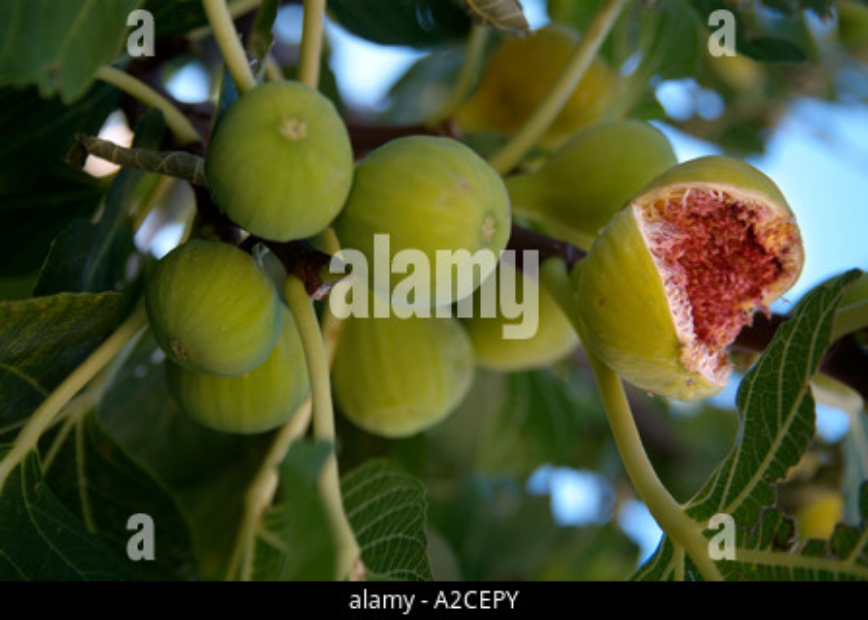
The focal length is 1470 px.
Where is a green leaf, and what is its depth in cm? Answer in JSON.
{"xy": [774, 411], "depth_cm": 29.4}
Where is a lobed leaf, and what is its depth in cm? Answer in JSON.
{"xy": [119, 500], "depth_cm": 34.4}
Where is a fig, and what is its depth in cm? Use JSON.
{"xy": [686, 274], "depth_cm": 30.9}
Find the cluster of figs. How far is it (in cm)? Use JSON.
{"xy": [460, 202], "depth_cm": 27.8}
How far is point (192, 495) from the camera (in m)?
0.395
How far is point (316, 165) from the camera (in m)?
0.270
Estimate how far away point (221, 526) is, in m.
0.391
